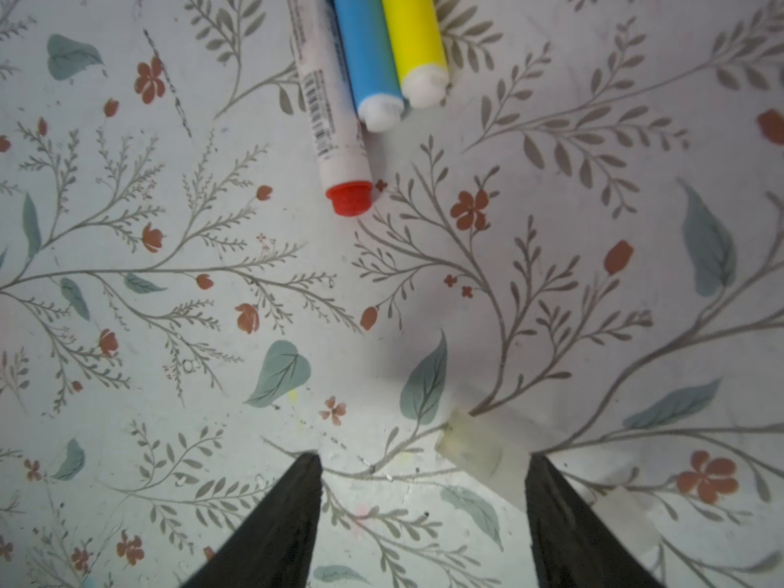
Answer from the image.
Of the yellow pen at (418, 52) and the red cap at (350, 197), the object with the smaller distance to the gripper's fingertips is the red cap.
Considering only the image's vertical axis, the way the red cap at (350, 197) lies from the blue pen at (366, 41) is down.
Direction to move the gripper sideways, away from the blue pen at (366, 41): right.
